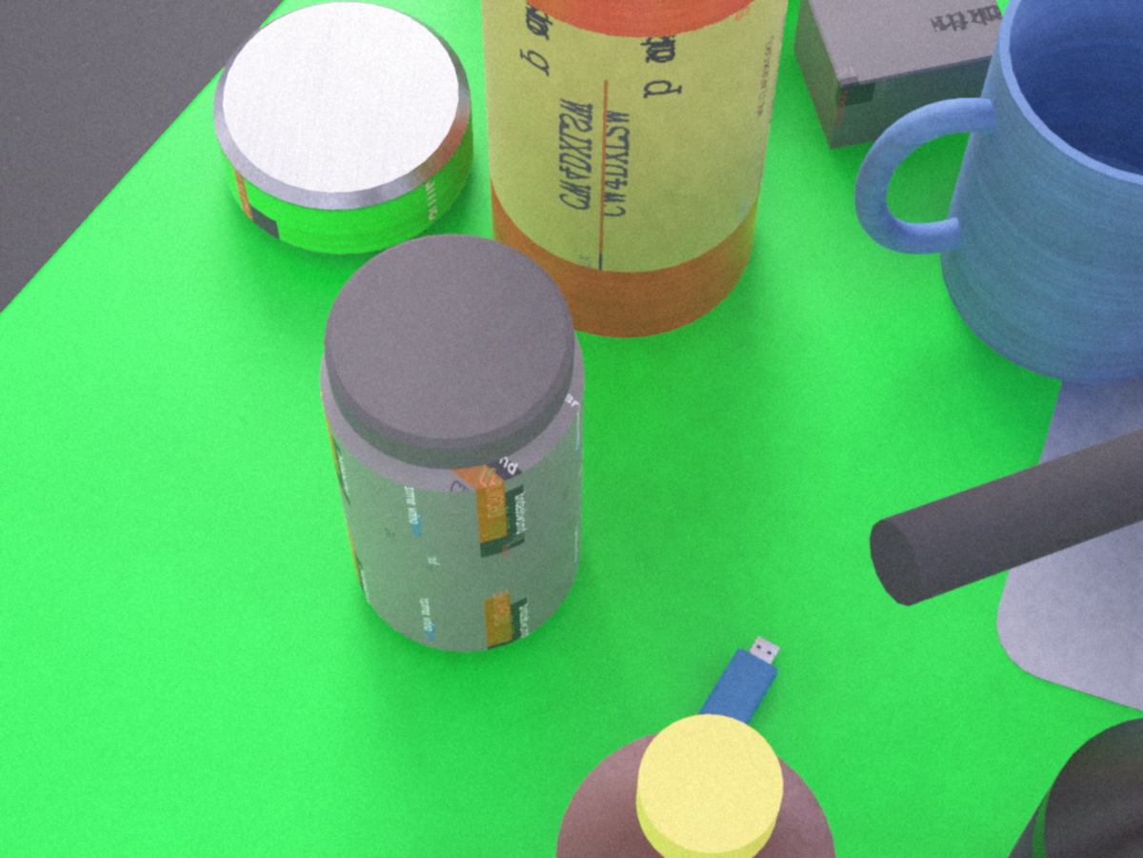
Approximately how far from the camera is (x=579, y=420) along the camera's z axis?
0.579 meters

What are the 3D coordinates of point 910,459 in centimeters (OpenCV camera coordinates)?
(10.7, 1.0, 69.0)

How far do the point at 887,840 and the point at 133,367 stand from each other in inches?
11.08

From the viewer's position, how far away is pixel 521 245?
69.0 centimetres

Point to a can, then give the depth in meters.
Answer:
(345,127), 0.707 meters

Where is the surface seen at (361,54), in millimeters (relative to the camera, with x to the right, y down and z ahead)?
(-70, -124, 721)

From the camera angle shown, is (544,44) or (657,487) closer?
(544,44)

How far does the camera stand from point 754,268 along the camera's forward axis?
2.374 ft

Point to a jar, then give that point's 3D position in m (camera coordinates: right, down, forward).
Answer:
(457, 439), at (-0.028, 0.003, 0.542)

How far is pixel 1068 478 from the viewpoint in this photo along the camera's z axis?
53.3 centimetres

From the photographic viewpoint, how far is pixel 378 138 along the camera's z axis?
0.705 meters

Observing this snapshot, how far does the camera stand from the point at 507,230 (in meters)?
0.694

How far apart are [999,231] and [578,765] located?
206 millimetres

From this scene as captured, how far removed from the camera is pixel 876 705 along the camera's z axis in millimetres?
650

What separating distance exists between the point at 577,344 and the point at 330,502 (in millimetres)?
137

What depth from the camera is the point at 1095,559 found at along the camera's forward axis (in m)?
0.673

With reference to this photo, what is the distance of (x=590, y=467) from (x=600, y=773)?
0.647ft

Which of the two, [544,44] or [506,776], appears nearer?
[544,44]

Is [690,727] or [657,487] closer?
[690,727]
